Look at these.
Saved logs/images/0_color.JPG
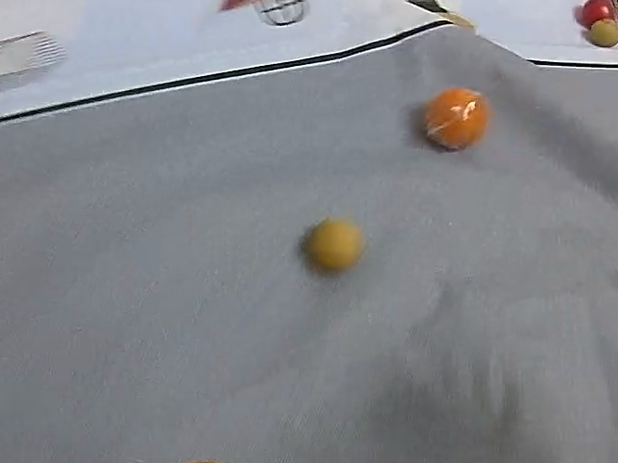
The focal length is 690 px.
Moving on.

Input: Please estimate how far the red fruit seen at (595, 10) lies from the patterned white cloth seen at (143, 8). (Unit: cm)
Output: 38.2 cm.
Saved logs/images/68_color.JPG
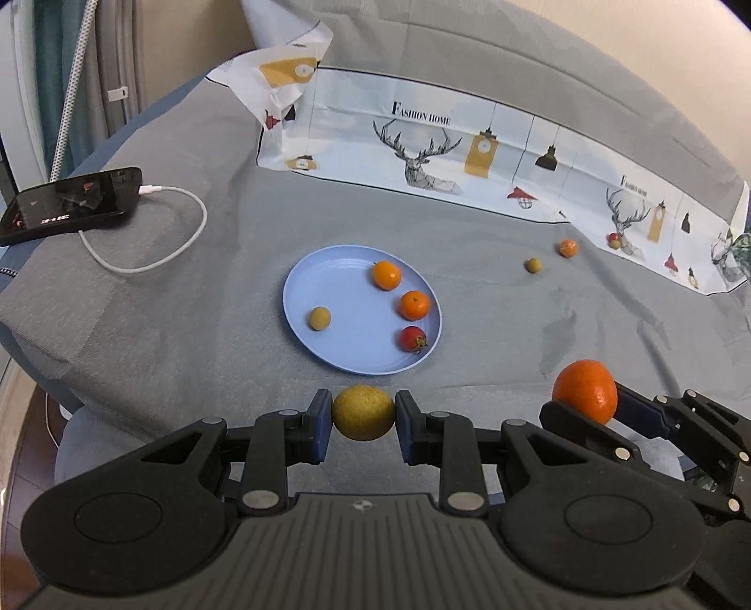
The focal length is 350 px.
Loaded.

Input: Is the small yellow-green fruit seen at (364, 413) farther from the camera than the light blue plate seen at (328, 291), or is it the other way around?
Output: The light blue plate.
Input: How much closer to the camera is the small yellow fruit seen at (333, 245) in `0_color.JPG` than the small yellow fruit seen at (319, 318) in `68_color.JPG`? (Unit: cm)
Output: 5.9 cm.
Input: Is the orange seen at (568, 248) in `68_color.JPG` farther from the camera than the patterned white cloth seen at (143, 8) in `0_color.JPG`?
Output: Yep.
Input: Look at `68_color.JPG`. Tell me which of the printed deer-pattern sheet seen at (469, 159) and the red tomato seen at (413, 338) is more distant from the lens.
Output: The printed deer-pattern sheet.
